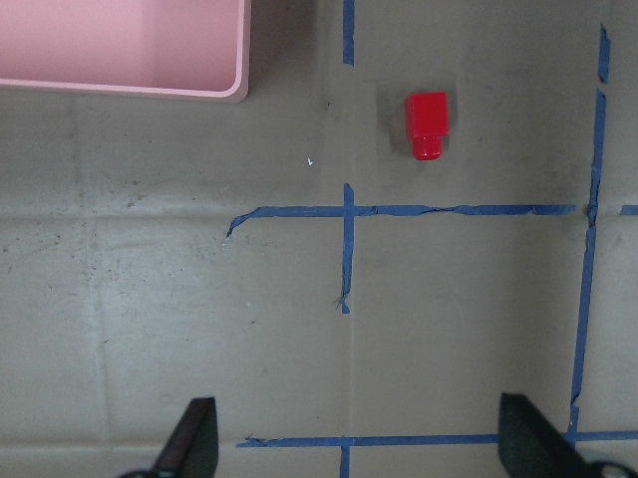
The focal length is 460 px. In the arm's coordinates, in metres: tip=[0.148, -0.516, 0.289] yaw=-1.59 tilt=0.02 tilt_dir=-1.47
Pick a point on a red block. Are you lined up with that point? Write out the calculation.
Red block: pixel (426, 109)
Going straight down, the gripper lands at: (330, 270)
Gap right in the picture ≈ 0.086 m
Gap up in the picture ≈ 0.149 m
Picture right, in the arm's axes = (cos(yaw), sin(yaw)) = (cos(-1.59), sin(-1.59)) = (-0.019, -1.000)
Picture up, in the arm's axes = (-sin(yaw), cos(yaw)) = (1.000, -0.019)
Move = gap right × picture right + gap up × picture up = 0.086 × (-0.019, -1.000) + 0.149 × (1.000, -0.019) = (0.147, -0.089) m
Target = tip + move = (0.148, -0.516) + (0.147, -0.089) = (0.295, -0.605) m
Length of the move = √(0.147² + (-0.089)²) = 0.172 m
Lined up (within 0.02 m)? 0.172 ≥ 0.02, so no
